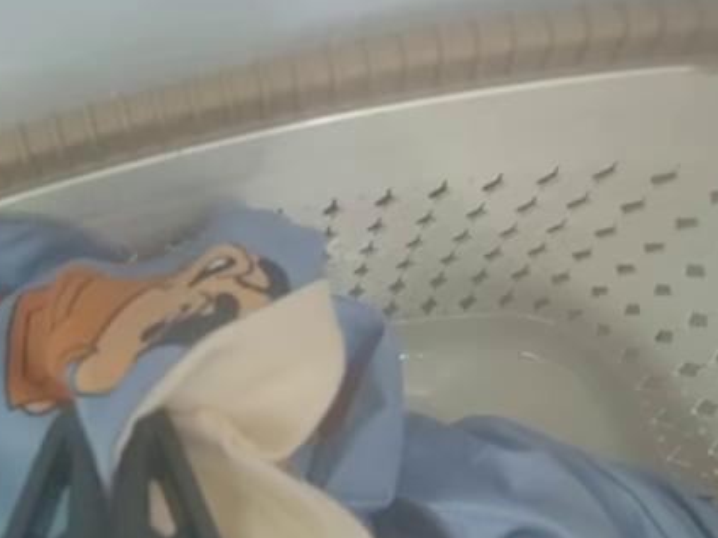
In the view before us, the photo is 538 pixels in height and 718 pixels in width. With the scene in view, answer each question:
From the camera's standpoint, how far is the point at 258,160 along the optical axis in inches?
6.79

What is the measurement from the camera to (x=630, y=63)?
0.582 ft

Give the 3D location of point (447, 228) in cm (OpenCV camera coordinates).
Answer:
(2.1, -1.0, 23.5)

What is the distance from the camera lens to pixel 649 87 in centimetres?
18.2

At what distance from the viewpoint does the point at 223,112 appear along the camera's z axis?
16.4cm

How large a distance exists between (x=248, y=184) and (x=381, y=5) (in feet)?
0.147

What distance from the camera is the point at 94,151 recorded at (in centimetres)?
15.8

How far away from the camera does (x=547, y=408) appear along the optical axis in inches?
11.53

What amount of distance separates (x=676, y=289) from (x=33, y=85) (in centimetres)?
17.7

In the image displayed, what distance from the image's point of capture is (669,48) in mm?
179

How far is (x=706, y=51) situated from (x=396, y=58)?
58mm

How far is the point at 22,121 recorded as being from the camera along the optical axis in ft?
0.546

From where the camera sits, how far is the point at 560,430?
11.49 inches

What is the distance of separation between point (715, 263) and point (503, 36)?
3.65 inches

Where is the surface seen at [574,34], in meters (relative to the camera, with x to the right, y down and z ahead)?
(0.039, -0.045, 0.176)

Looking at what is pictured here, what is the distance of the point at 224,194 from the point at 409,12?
0.170ft

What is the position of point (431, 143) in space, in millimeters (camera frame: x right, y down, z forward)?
(14, -26, 187)
